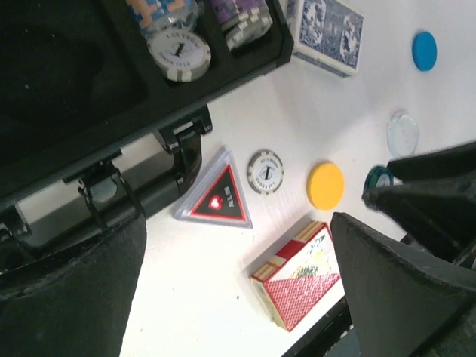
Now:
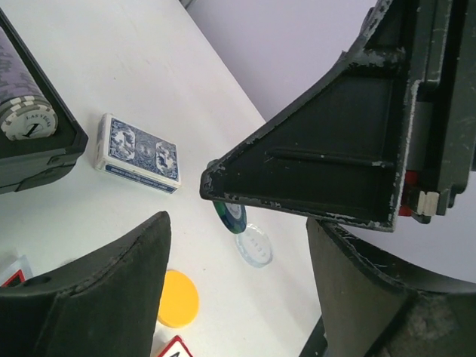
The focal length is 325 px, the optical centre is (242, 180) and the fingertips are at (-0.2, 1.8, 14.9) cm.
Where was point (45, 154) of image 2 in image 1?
[260, 72]
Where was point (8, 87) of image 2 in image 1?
[238, 0]
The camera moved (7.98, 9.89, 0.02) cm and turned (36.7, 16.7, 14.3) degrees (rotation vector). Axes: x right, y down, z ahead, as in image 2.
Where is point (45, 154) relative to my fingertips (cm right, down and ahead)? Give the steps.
Same point in image 1: (260, 72)
Lens distortion: small
Corrected for the turn = (260, 72) rotated by (-36.7, -16.7, -14.3) degrees = (160, 299)
Parallax in y = 299 - 154 = 145 px
Pixels from centre = 299 - 180 = 119 px
Depth = (focal length · move down - pixels from centre · move ahead) / parallax = (325 · 9.89 - 119 · 0.02) / 145 = (3214.25 - 2.38) / 145 = 3211.87 / 145 = 22.2 cm
Right of the camera = (x - centre x) · depth / focal length = (45 - 242) · 22.2 / 325 = -13.5 cm
Down from the camera = (y - centre y) · depth / focal length = (154 - 180) · 22.2 / 325 = -1.8 cm
From the fingertips = (right, down, depth) - fingertips = (-13.5, -1.8, 22.2) - (-0.2, 1.8, 14.9) = (-13.3, -3.6, 7.3) cm
Would the fingertips close on that exact spot? no
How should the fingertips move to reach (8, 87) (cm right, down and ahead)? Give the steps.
Same point in image 1: (238, 0)
Lens distortion: small
Corrected for the turn = (238, 0) rotated by (-36.7, -16.7, -14.3) degrees = (127, 238)
Parallax in y = 238 - 87 = 151 px
Pixels from centre = 238 - 180 = 58 px
Depth = (focal length · move down - pixels from centre · move ahead) / parallax = (325 · 9.89 - 58 · 0.02) / 151 = (3214.25 - 1.16) / 151 = 3213.09 / 151 = 21.3 cm
Right of the camera ≈ -15.5 cm
Down from the camera ≈ -6.2 cm
From the fingertips = (right, down, depth) - fingertips = (-15.5, -6.2, 21.3) - (-0.2, 1.8, 14.9) = (-15.3, -8.0, 6.4) cm
Would the fingertips close on that exact spot? no
